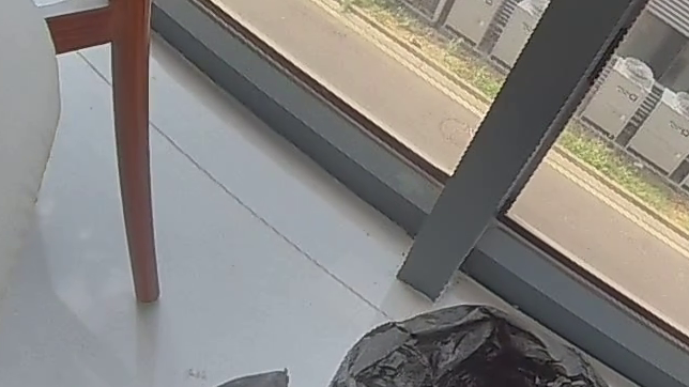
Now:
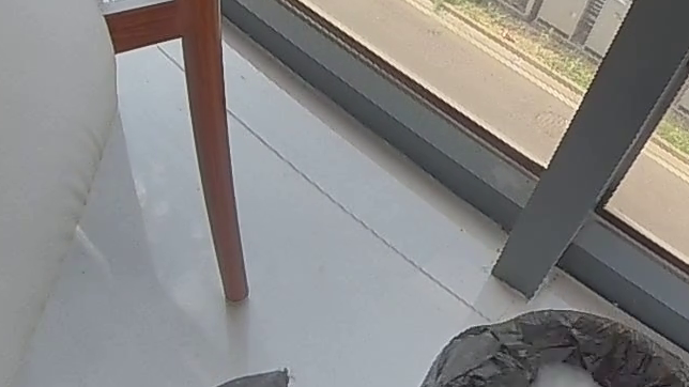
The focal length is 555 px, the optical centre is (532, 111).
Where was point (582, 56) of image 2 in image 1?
[489, 64]
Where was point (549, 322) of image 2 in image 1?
[456, 317]
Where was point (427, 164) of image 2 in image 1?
[335, 163]
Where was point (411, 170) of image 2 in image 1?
[319, 169]
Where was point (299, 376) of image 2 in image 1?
[208, 376]
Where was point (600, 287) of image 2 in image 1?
[501, 289]
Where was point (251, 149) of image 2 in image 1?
[158, 145]
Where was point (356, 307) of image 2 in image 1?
[264, 306]
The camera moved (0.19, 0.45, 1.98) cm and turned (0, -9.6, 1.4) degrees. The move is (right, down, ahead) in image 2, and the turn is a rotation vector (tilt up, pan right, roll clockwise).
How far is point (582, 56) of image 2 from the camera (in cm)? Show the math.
Match in image 1: (489, 64)
Lens distortion: small
Without the rotation = (489, 64) rotated by (0, 9.6, -1.4) degrees = (581, 64)
Parallax in y = 64 - 56 = 8 px, too small to triangulate
Depth ≈ 70.6 cm
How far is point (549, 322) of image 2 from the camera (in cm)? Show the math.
Match in image 1: (456, 317)
Lens distortion: too large to triangulate
Depth ≈ 40.5 cm
